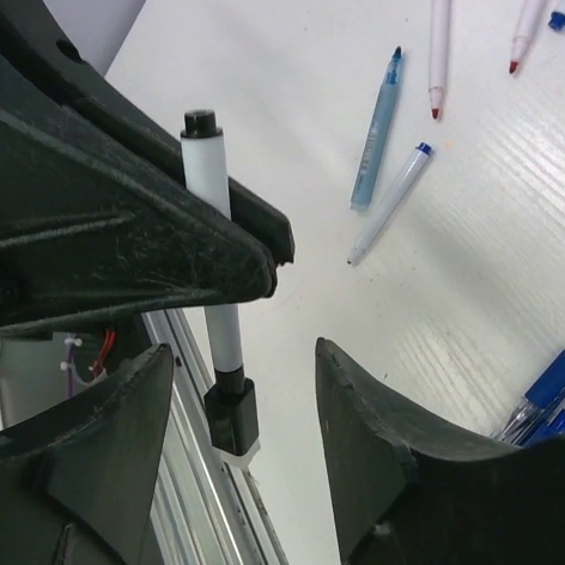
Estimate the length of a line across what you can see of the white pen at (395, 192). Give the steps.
Physical size ≈ 8.5 cm
Endpoints: (348, 263), (427, 145)
Size in pixels = sqrt((427 - 348)^2 + (263 - 145)^2) = 142 px
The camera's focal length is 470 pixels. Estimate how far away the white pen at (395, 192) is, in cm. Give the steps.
Depth = focal length * physical size / size in pixels = 470 * 8.5 / 142 = 28.1 cm
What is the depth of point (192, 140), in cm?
10.7
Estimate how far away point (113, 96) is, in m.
0.127
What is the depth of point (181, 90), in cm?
46.8
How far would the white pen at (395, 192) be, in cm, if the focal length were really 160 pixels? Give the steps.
Depth = focal length * physical size / size in pixels = 160 * 8.5 / 142 = 9.6 cm
